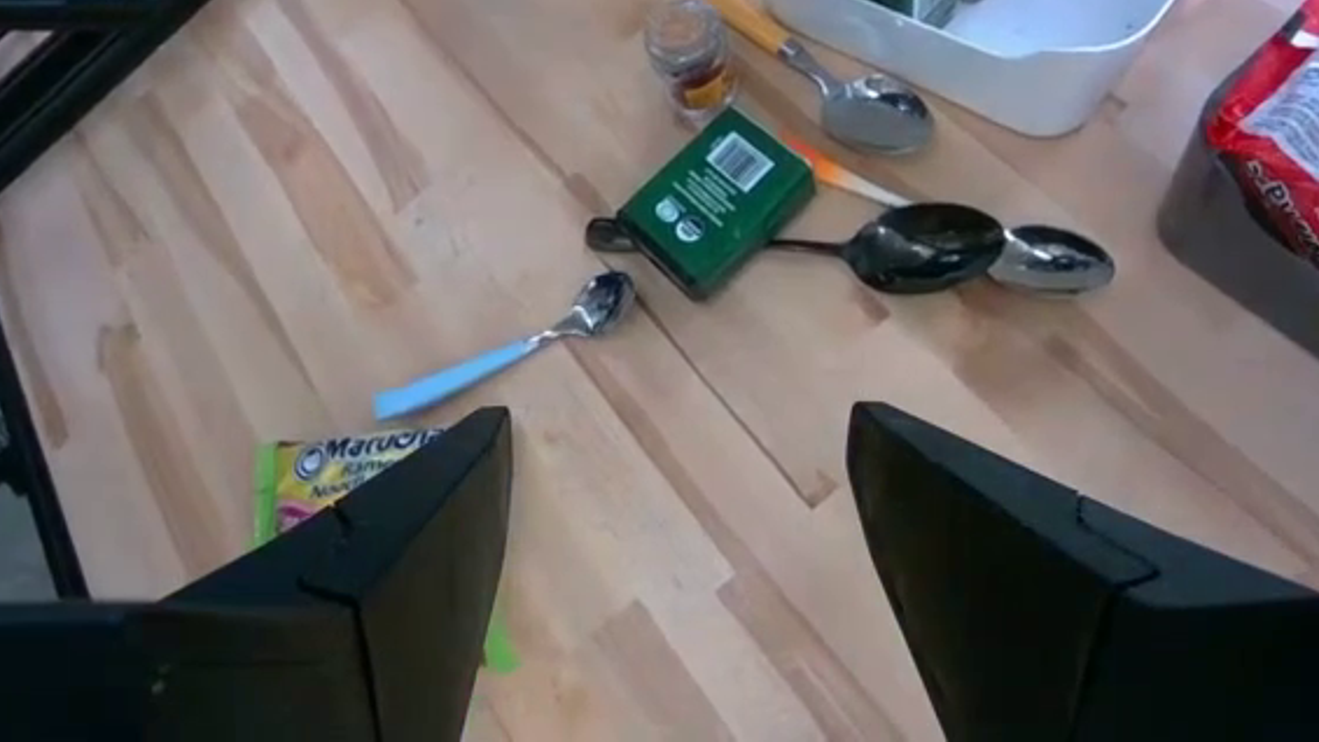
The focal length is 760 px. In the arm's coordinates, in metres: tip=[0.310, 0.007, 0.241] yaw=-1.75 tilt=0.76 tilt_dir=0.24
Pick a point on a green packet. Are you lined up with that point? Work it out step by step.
Green packet: pixel (309, 472)
Spot straight below the gripper: (859, 531)
Gap right in the picture ≈ -0.261 m
Gap up in the picture ≈ 0.030 m
Picture right, in the arm's axes = (cos(yaw), sin(yaw)) = (cos(-1.75), sin(-1.75)) = (-0.178, -0.984)
Picture up, in the arm's axes = (-sin(yaw), cos(yaw)) = (0.984, -0.178)
Move = gap right × picture right + gap up × picture up = -0.261 × (-0.178, -0.984) + 0.030 × (0.984, -0.178) = (0.076, 0.251) m
Goal = tip + move = (0.310, 0.007) + (0.076, 0.251) = (0.386, 0.258) m
Length of the move = √(0.076² + 0.251²) = 0.262 m
Lined up (within 0.02 m)? 0.262 ≥ 0.02, so no
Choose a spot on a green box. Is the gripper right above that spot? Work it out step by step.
Green box: pixel (729, 192)
Spot straight below the gripper: (859, 531)
Gap right in the picture ≈ -0.043 m
Gap up in the picture ≈ 0.155 m
Picture right, in the arm's axes = (cos(yaw), sin(yaw)) = (cos(-1.75), sin(-1.75)) = (-0.178, -0.984)
Picture up, in the arm's axes = (-sin(yaw), cos(yaw)) = (0.984, -0.178)
Move = gap right × picture right + gap up × picture up = -0.043 × (-0.178, -0.984) + 0.155 × (0.984, -0.178) = (0.160, 0.015) m
Goal = tip + move = (0.310, 0.007) + (0.160, 0.015) = (0.470, 0.022) m
Length of the move = √(0.160² + 0.015²) = 0.161 m
Lined up (within 0.02 m)? 0.161 ≥ 0.02, so no
